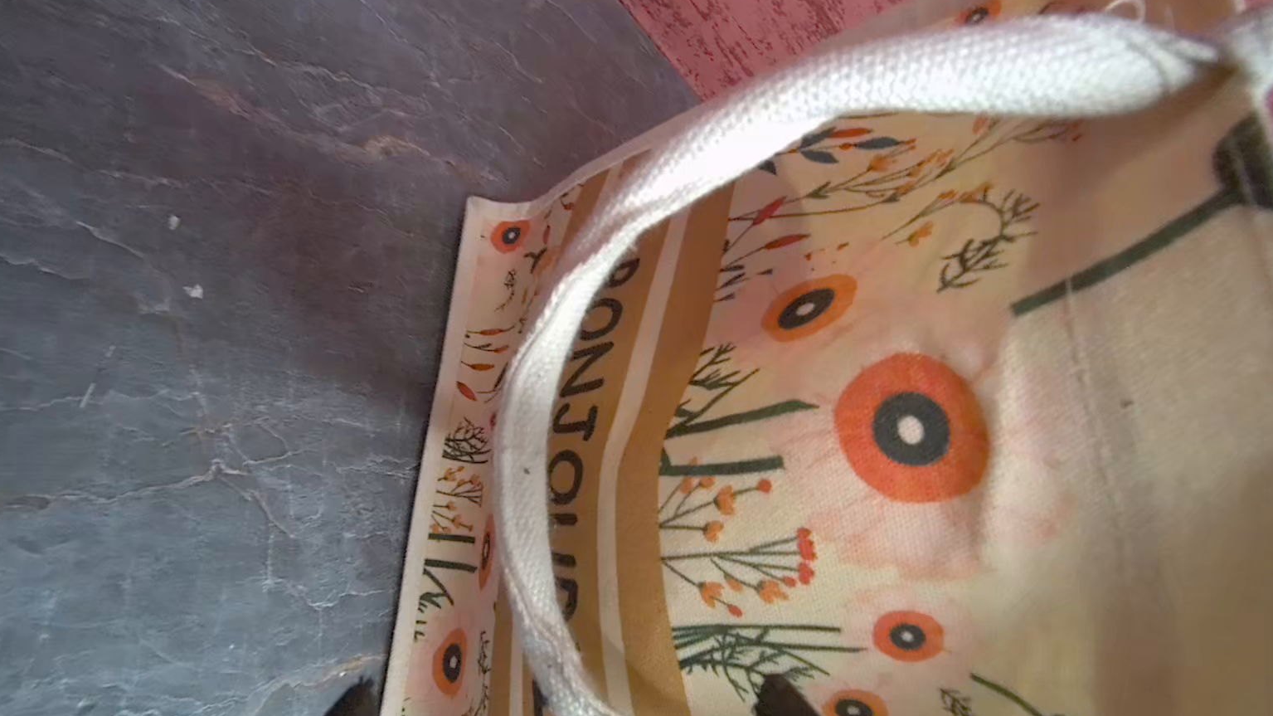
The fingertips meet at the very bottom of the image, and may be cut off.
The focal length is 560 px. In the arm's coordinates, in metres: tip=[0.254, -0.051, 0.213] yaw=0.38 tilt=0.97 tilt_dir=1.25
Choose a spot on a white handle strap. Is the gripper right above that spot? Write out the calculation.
White handle strap: pixel (1096, 64)
Spot straight below the gripper: (232, 599)
Offset right in the picture: about 0.079 m
Offset up in the picture: about 0.116 m
Picture right, in the arm's axes = (cos(yaw), sin(yaw)) = (cos(0.38), sin(0.38)) = (0.929, 0.371)
Picture up, in the arm's axes = (-sin(yaw), cos(yaw)) = (-0.371, 0.929)
Move = offset right * picture right + offset up * picture up = 0.079 * (0.929, 0.371) + 0.116 * (-0.371, 0.929) = (0.030, 0.137) m
Goal = tip + move = (0.254, -0.051) + (0.030, 0.137) = (0.284, 0.086) m
Distance to move = sqrt(0.030^2 + 0.137^2) = 0.140 m
Lined up (within 0.02 m)? 0.140 >= 0.02, so no
